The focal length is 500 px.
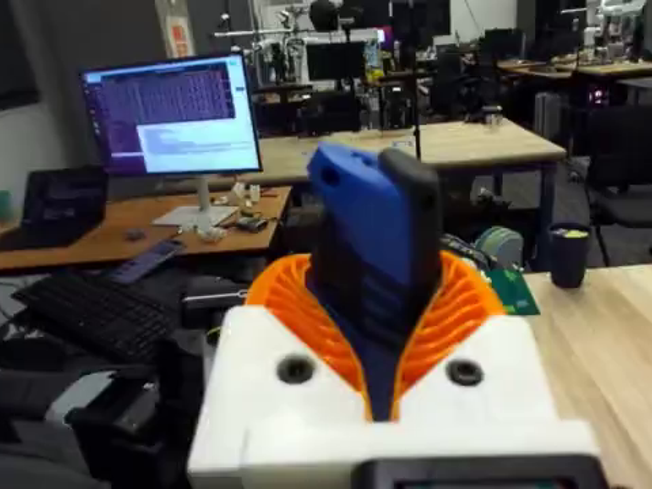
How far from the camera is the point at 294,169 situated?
218.8cm

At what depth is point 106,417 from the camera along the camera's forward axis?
387mm

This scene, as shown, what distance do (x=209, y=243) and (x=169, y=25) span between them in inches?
76.42

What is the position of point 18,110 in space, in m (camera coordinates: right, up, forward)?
(-1.620, 0.711, 2.761)

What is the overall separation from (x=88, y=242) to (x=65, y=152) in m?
1.85

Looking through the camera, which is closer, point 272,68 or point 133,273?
point 133,273

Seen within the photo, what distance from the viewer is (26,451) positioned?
430 millimetres

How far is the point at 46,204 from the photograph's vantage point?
1847 millimetres

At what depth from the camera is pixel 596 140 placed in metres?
2.39

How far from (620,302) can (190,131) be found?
1.31 metres

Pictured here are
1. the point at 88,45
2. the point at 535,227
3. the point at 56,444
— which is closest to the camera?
the point at 56,444

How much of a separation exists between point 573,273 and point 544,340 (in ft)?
0.60

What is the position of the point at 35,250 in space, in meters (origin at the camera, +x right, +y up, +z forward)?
(-0.875, -0.018, 1.585)

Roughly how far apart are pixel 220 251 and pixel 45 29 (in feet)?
7.49

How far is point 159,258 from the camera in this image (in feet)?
3.84

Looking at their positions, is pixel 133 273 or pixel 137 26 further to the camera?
pixel 137 26

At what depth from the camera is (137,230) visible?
163.5cm

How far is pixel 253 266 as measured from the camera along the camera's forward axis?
146.5 centimetres

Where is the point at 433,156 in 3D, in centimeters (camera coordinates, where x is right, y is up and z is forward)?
(47.1, 38.3, 213.1)

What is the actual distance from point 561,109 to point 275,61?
2552 millimetres

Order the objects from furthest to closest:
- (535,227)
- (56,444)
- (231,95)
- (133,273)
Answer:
(535,227) > (231,95) > (133,273) > (56,444)

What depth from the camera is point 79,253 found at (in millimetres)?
1531

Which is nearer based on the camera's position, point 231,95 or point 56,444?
point 56,444
